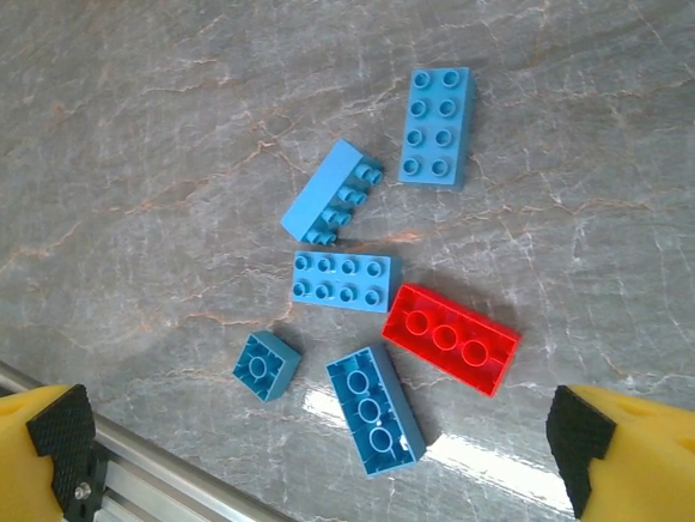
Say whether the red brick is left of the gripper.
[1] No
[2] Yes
1
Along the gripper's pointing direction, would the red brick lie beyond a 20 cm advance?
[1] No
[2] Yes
1
